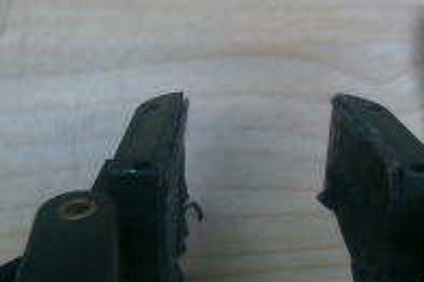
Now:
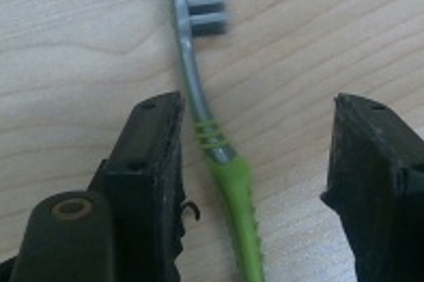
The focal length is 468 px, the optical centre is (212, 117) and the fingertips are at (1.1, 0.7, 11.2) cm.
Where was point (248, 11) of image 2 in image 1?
out of view
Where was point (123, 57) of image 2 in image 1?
[379, 86]
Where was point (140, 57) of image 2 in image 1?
[396, 90]
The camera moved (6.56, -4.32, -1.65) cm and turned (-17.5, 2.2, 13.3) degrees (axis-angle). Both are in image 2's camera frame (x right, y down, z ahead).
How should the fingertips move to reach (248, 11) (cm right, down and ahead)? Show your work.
In image 1: out of view, so can't triangulate
Estimated depth ≈ 15.4 cm
Right of the camera = (x - centre x) × depth / focal length = (248 - 212) × 15.4 / 468 = 1.2 cm
Down from the camera = (y - centre y) × depth / focal length = (11 - 117) × 15.4 / 468 = -3.5 cm
Offset = (right, down, depth) - fingertips = (1.2, -3.5, 15.4) - (1.1, 0.7, 11.2) = (0.1, -4.2, 4.2) cm
Would closing now pinch that exact spot? no
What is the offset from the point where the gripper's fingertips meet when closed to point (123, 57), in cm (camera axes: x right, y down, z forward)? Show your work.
In image 1: (379, 86)
Lens distortion: small
With the camera's turn undone = (379, 86) rotated by (17.5, -2.2, -13.3) degrees = (342, -102)
Parallax in x = 342 - 123 = 219 px
Pixels from centre = 342 - 212 = 130 px
Depth = (focal length × move right - pixels from centre × move ahead) / parallax = (468 × 6.56 - 130 × (-1.65)) / 219 = (3070.08 - (-214.5)) / 219 = 3284.58 / 219 = 15.0 cm
Right of the camera = (x - centre x) × depth / focal length = (123 - 212) × 15.0 / 468 = -2.9 cm
Down from the camera = (y - centre y) × depth / focal length = (57 - 117) × 15.0 / 468 = -1.9 cm
Offset = (right, down, depth) - fingertips = (-2.9, -1.9, 15.0) - (1.1, 0.7, 11.2) = (-4.0, -2.6, 3.8) cm
Would closing now pinch that exact spot? no
